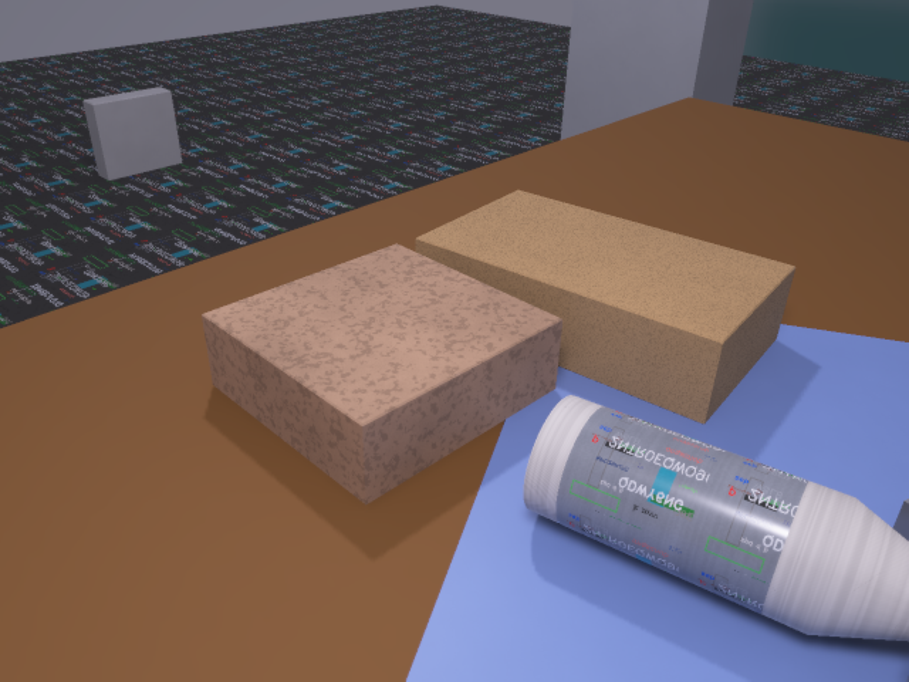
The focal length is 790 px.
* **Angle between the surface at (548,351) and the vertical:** 0 degrees
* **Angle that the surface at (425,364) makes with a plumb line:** 90 degrees
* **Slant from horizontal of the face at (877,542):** 25 degrees
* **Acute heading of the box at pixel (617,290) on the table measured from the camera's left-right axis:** 38 degrees
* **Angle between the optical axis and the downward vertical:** 59 degrees
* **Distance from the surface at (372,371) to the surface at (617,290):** 15 cm
